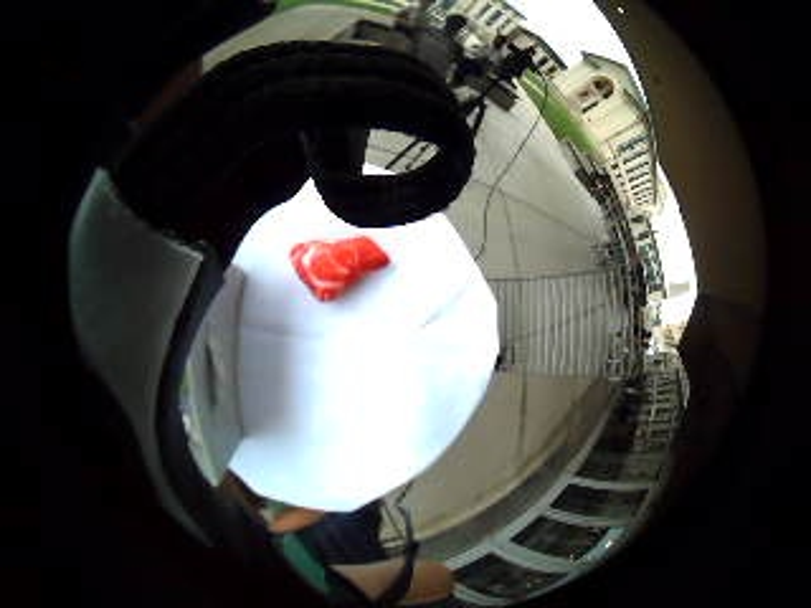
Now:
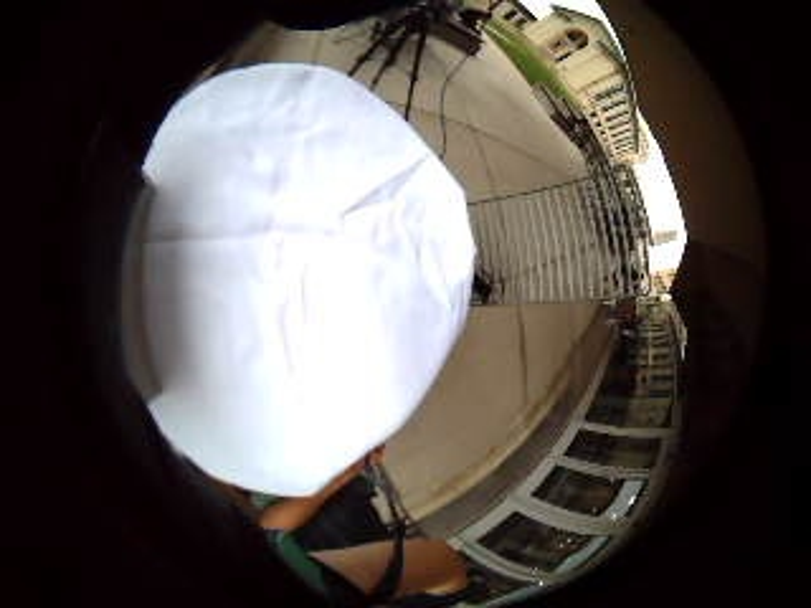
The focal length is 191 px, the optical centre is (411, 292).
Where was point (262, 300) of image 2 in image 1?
[353, 388]
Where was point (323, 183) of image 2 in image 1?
[399, 306]
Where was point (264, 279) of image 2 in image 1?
[356, 375]
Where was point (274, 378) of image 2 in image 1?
[353, 436]
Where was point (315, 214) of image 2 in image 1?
[393, 330]
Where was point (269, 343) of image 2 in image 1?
[354, 415]
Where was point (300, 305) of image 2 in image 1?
[378, 393]
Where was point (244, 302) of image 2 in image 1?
[340, 389]
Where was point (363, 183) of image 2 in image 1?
[426, 305]
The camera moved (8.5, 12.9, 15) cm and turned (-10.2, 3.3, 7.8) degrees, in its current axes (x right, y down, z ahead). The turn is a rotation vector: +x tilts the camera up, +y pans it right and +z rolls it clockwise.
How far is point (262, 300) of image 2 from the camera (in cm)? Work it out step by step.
Match in image 1: (353, 388)
Lens distortion: too large to triangulate
Estimated depth ≈ 21.0 cm
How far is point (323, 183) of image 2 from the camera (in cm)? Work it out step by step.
Match in image 1: (399, 306)
Lens distortion: too large to triangulate
Estimated depth ≈ 25.1 cm
